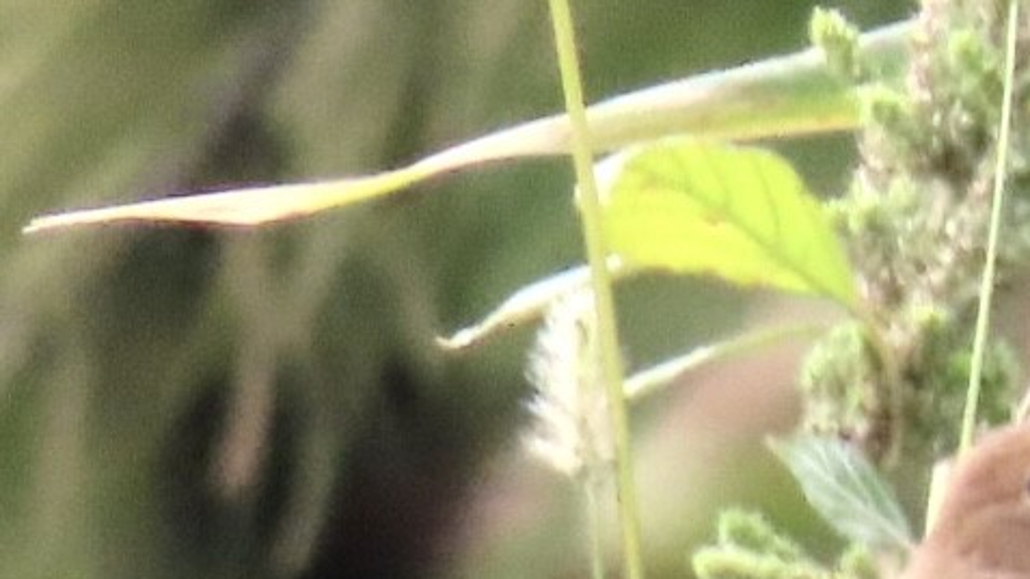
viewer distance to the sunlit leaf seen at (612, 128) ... 48 cm
